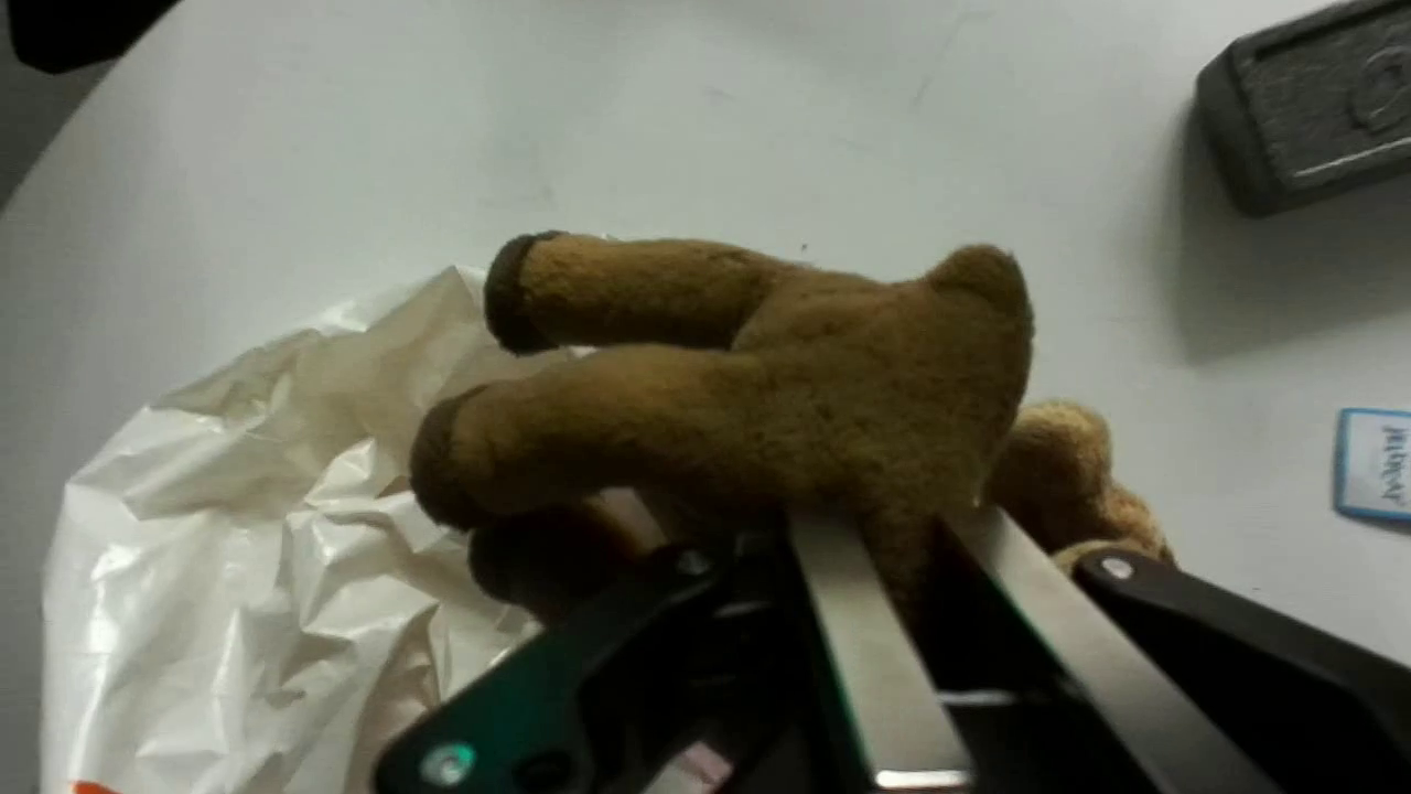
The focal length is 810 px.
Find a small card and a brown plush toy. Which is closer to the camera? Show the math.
Small card: at (1374, 431), depth ≈ 24.3 cm
Brown plush toy: at (790, 384), depth ≈ 11.9 cm
Compare the depths: 11.9 < 24.3
Closer to the camera: brown plush toy
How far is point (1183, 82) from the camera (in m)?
0.262
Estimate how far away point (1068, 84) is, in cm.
27.0
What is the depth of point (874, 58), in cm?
28.4
